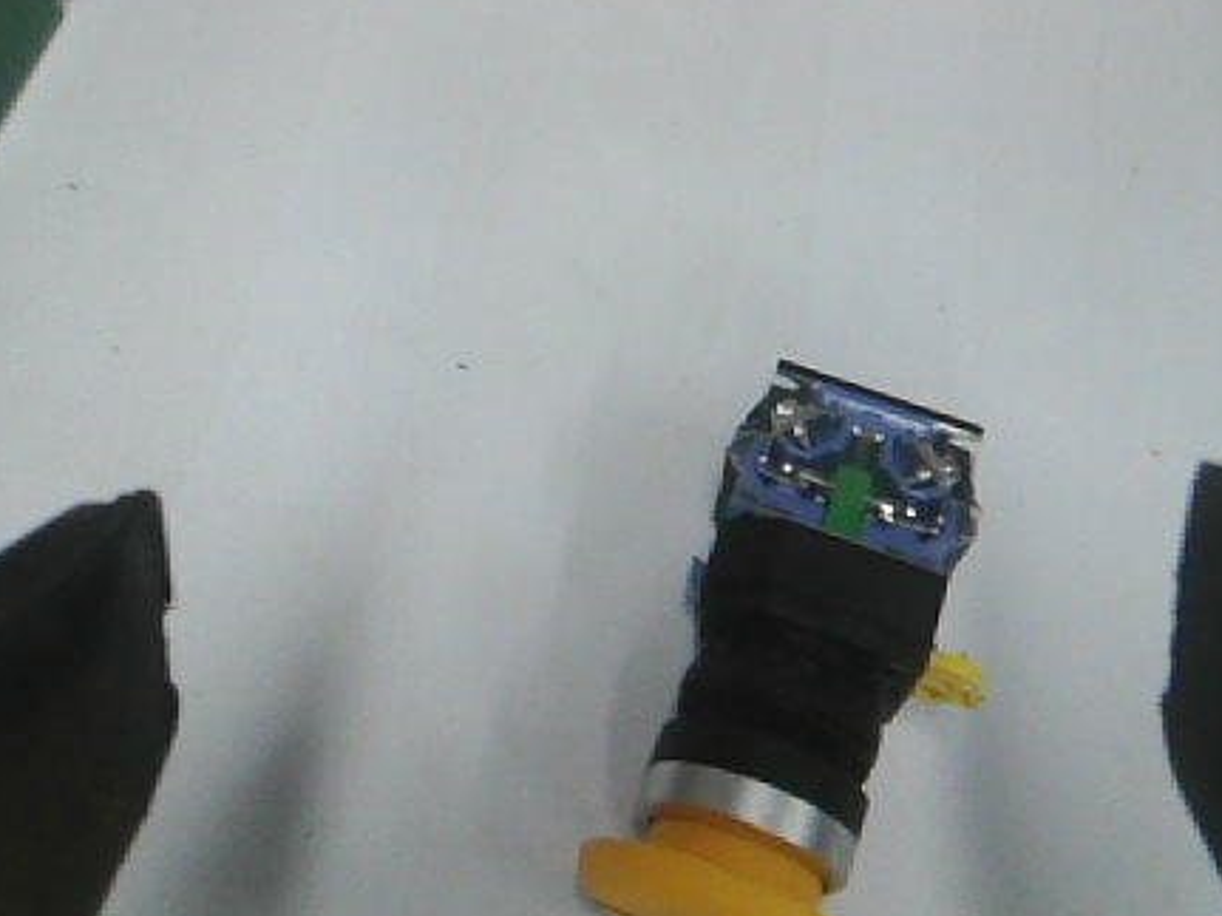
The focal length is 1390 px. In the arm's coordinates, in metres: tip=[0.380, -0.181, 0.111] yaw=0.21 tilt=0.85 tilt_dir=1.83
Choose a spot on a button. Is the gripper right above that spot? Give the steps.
Button: pixel (809, 710)
Going straight down, the gripper lands at: (667, 790)
Gap right in the image ≈ 0.018 m
Gap up in the image ≈ 0.009 m
Image right, in the arm's axes = (cos(yaw), sin(yaw)) = (cos(0.21), sin(0.21)) = (0.978, 0.208)
Image up, in the arm's axes = (-sin(yaw), cos(yaw)) = (-0.208, 0.978)
Move = gap right · image right + gap up · image up = 0.018 · (0.978, 0.208) + 0.009 · (-0.208, 0.978) = (0.016, 0.013) m
New position = tip + move = (0.380, -0.181) + (0.016, 0.013) = (0.396, -0.168) m
Distance to move = √(0.016² + 0.013²) = 0.021 m
Lined up (within 0.02 m)? 0.021 ≥ 0.02, so no
